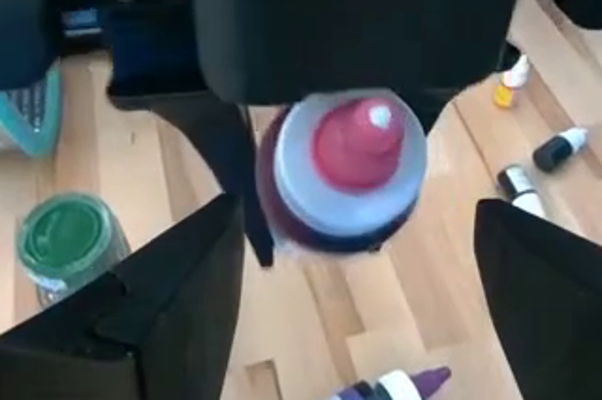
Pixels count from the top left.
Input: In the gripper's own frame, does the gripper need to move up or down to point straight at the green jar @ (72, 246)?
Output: Down.
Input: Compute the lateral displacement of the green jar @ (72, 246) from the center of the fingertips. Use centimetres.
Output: 11.7 cm left.
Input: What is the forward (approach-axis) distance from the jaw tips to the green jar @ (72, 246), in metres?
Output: 0.143 m.
